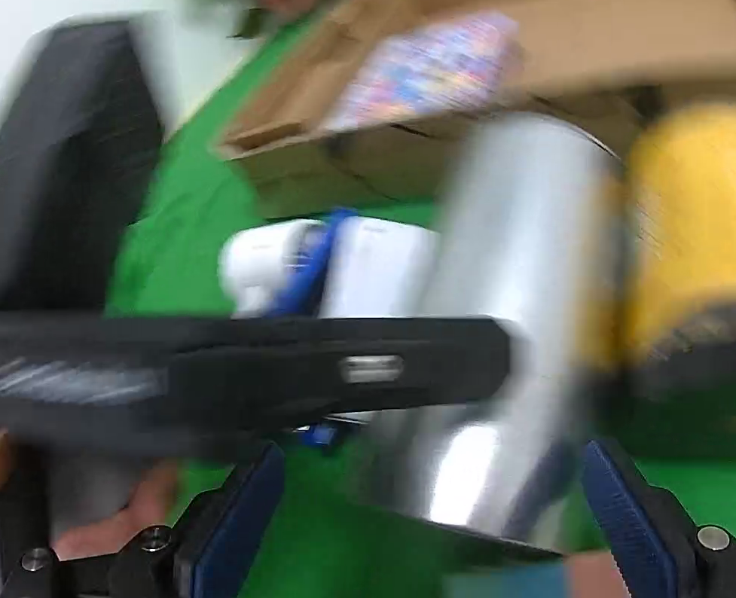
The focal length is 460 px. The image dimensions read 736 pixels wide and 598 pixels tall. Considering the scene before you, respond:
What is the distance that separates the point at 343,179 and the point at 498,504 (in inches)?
10.66

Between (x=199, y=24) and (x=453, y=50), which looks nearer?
(x=453, y=50)

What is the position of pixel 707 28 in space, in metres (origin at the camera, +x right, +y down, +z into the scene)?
(0.258, -0.221, 0.244)

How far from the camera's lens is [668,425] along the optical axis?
5.93 inches

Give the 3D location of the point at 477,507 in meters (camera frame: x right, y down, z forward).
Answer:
(0.030, 0.061, 0.122)

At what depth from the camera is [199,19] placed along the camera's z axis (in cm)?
78.0

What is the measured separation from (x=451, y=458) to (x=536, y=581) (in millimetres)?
59

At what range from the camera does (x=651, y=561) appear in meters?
0.064

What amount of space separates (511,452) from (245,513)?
7.9 centimetres

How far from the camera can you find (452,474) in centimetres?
12.7

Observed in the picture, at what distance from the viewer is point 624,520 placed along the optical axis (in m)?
0.078

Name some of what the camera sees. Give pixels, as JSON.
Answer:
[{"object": "shiny silver metal cylinder", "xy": [506, 322]}]

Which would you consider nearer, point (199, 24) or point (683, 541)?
point (683, 541)

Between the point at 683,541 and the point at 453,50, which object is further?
the point at 453,50

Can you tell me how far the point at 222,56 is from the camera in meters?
0.852

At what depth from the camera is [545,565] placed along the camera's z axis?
131 mm

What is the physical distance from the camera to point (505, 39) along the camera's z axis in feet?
1.092

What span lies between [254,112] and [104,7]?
1.903 ft
